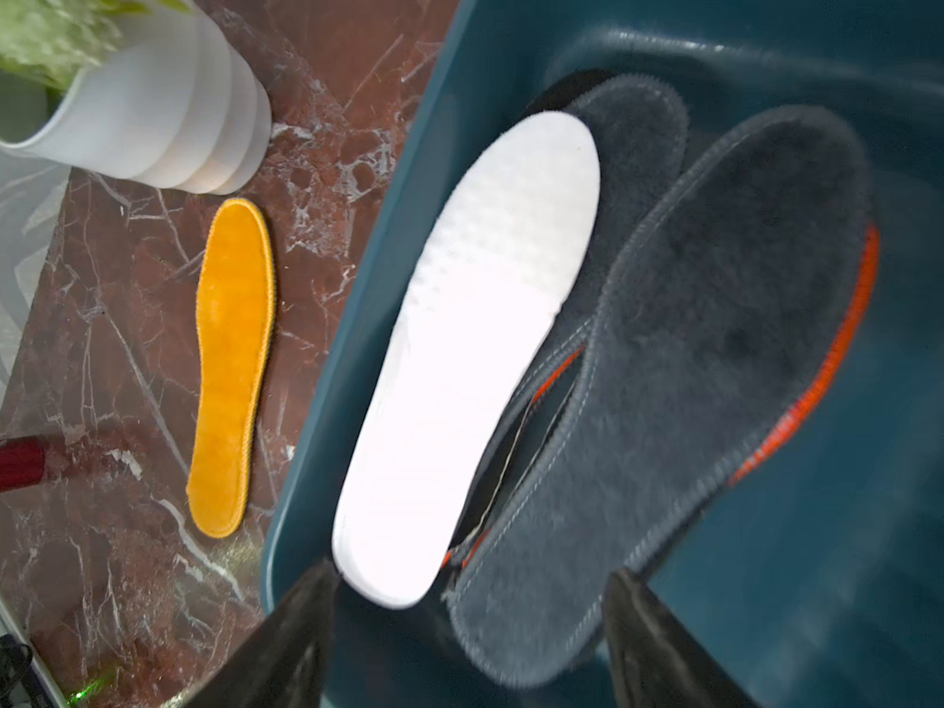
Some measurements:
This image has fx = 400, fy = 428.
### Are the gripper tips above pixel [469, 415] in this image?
No.

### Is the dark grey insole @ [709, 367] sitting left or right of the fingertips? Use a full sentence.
Measured against the claw, the dark grey insole lies right.

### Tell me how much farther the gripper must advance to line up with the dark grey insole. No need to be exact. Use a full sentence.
The approach depth from the fingertips to the dark grey insole is about 0.07 m.

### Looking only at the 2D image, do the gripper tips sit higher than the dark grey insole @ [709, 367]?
No.

